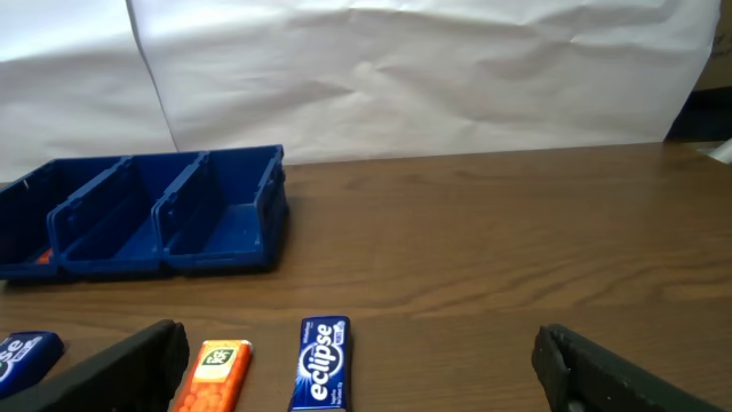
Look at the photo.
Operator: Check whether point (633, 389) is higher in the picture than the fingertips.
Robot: No.
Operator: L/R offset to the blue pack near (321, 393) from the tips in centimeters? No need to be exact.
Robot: Left by 3 cm.
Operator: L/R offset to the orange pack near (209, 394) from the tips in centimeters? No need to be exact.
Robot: Left by 11 cm.
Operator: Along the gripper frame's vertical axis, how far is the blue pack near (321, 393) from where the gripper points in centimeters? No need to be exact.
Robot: Down by 14 cm.
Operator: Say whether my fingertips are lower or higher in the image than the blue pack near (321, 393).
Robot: Higher.
